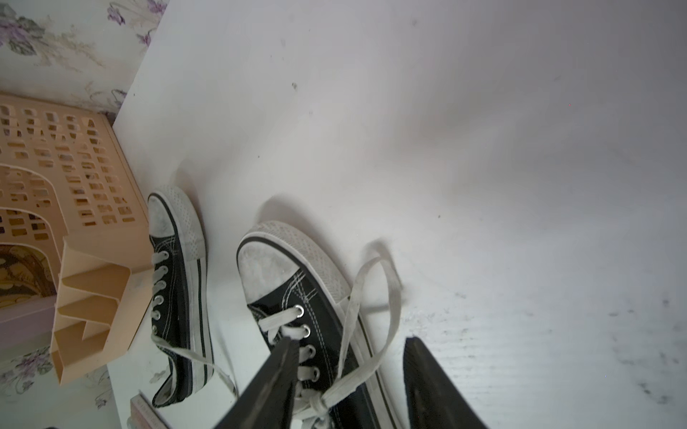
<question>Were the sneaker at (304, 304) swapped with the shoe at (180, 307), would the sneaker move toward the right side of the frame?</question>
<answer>no</answer>
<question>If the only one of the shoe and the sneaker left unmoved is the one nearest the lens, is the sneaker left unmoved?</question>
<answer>yes</answer>
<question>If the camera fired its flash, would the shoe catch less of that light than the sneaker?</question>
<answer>yes</answer>
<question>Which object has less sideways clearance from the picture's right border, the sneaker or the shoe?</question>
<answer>the sneaker</answer>
